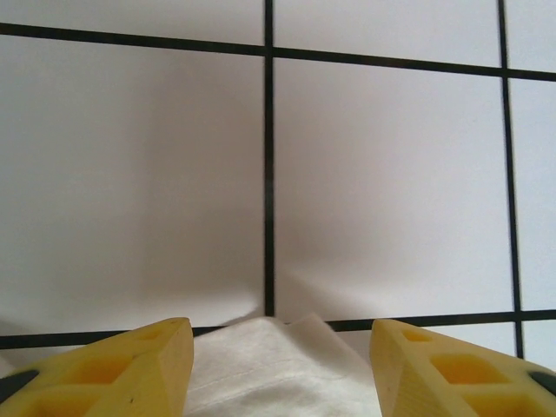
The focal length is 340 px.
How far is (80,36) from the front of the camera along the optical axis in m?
0.114

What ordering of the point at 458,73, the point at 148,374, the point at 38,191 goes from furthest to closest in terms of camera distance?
the point at 458,73 > the point at 38,191 > the point at 148,374

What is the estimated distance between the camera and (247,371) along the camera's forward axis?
11.6 centimetres

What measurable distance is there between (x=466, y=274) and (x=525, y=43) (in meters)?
0.102

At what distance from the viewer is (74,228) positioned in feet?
0.361

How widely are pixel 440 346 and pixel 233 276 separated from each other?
67 mm

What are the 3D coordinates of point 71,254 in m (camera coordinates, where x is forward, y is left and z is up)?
(0.109, 0.066, -0.014)

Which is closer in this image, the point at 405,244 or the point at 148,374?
the point at 148,374

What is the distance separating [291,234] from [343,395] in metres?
0.060

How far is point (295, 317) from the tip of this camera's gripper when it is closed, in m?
0.027

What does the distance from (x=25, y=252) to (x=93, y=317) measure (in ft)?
0.096

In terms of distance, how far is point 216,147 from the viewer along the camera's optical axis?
120 mm

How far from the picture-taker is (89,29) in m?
0.115

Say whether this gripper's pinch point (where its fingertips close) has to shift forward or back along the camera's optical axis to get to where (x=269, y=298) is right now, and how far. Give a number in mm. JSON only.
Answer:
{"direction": "forward", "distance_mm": 25}

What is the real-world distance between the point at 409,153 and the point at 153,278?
0.340ft

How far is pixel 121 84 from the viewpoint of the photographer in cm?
11.6

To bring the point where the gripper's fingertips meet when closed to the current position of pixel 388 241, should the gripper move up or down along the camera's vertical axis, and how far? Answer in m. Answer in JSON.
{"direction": "up", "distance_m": 0.023}

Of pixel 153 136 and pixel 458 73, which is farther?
pixel 458 73

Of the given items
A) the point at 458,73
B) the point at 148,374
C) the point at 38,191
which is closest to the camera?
the point at 148,374

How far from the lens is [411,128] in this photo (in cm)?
13.3

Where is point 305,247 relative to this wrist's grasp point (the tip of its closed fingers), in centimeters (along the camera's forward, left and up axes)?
(2.9, -0.9, 2.1)

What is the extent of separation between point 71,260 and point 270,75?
0.092 m

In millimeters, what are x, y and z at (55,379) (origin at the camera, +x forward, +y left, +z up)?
(62, 40, -31)

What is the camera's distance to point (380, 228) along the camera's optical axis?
12.8 centimetres

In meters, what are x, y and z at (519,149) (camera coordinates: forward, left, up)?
(0.140, -0.100, 0.025)

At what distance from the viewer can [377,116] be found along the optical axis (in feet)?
0.429
